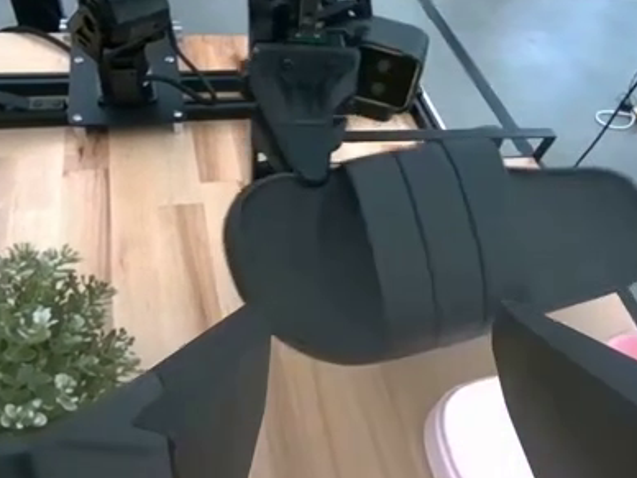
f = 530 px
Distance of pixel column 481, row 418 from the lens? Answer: 28.8 centimeters from the camera.
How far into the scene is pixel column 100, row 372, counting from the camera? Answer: That's 27.9 centimeters.
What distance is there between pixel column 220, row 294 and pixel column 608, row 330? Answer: That's roughly 39.9 centimeters.
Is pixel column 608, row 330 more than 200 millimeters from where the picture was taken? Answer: Yes.
